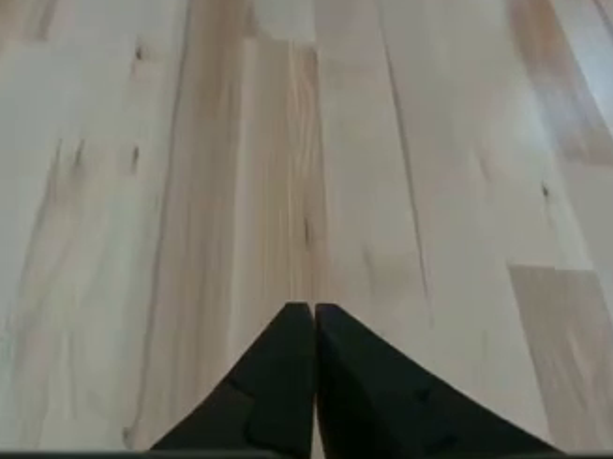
Input: What is the depth value of the spot at pixel (8,177)?
Output: 0.267 m
Input: The spot at pixel (32,443) closer than the spot at pixel (34,143)? True or false?
Output: true
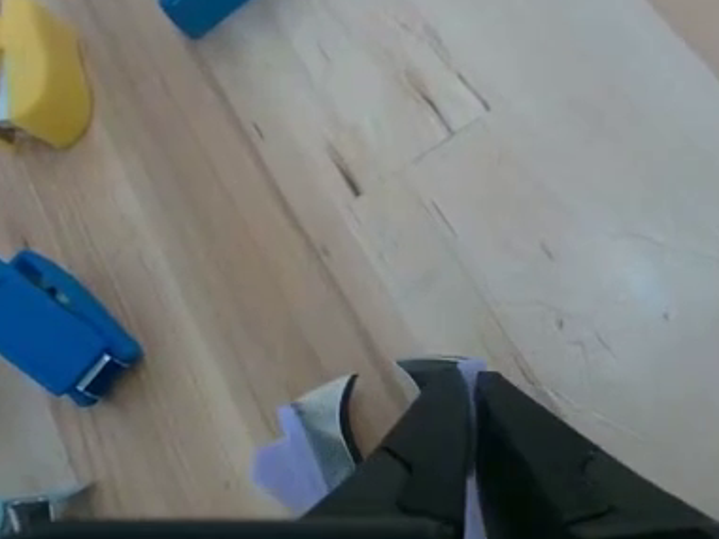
Input: What is the depth value of the spot at pixel (533,364)?
Output: 0.125 m
Input: The spot at pixel (714,142) closer than the spot at pixel (44,441)? True or false?
Output: true
